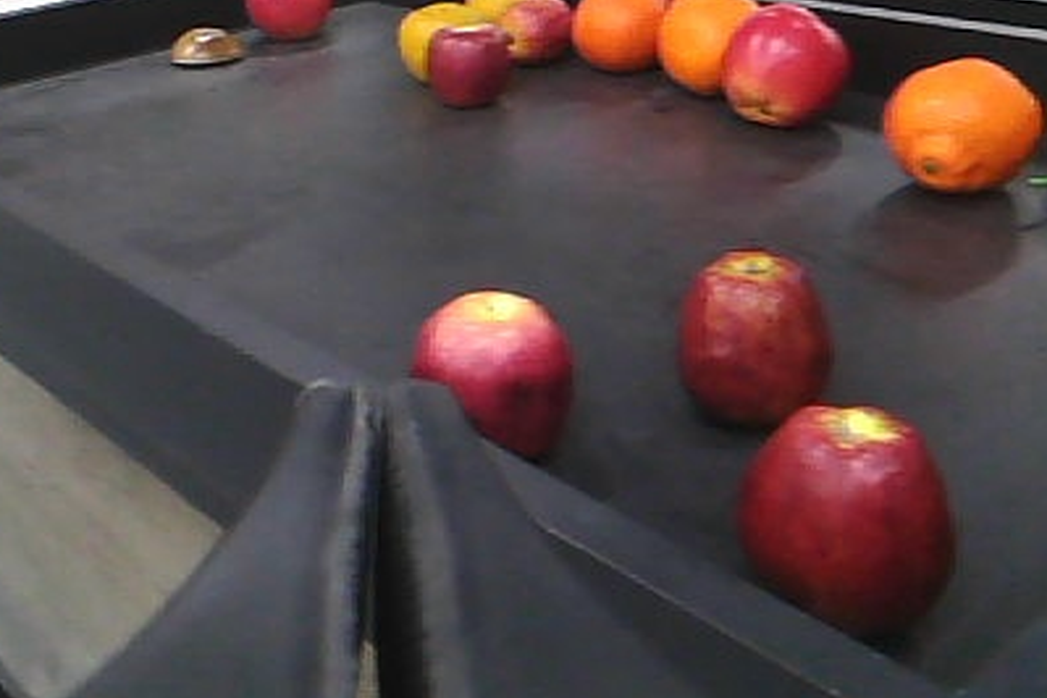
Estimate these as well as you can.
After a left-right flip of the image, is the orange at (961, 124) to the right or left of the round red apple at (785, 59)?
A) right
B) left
B
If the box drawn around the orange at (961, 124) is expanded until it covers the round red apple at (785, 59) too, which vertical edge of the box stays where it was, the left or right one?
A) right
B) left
A
